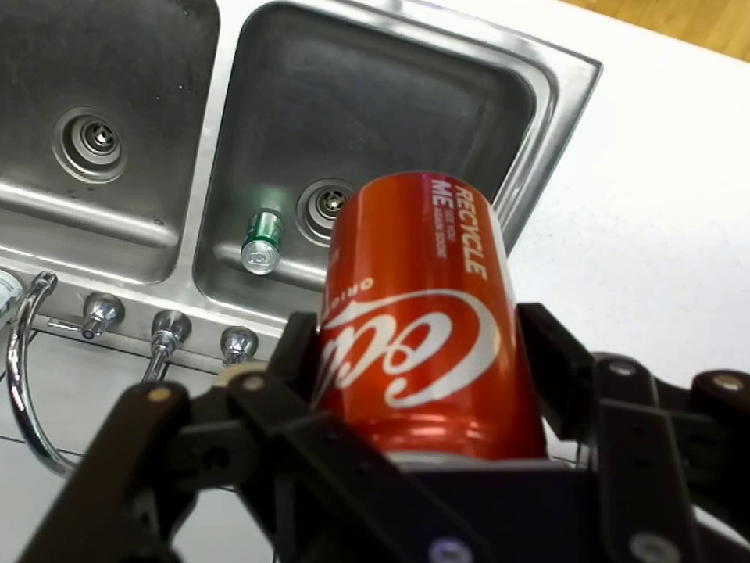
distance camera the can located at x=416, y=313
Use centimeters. The can located at x=416, y=313 sits 13.7cm from the camera.
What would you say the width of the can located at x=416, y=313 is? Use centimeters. The can located at x=416, y=313 measures 5.1cm across.
